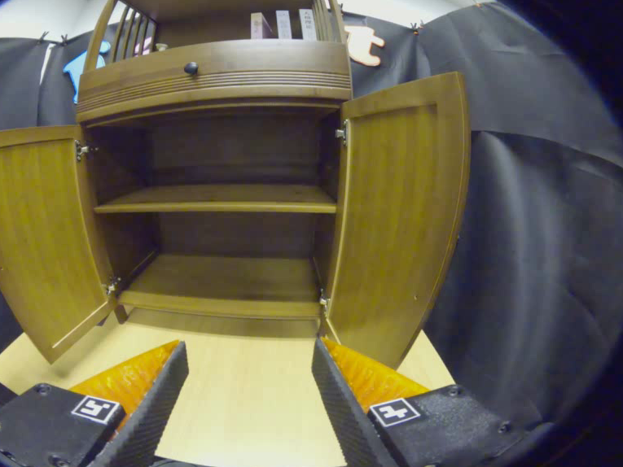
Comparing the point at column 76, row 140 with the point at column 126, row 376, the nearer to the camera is the point at column 126, row 376.
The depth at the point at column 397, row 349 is 0.287 meters.
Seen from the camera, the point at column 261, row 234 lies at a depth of 0.820 meters.
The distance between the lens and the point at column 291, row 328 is 0.656 meters.
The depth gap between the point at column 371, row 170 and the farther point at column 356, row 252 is 0.070 meters.
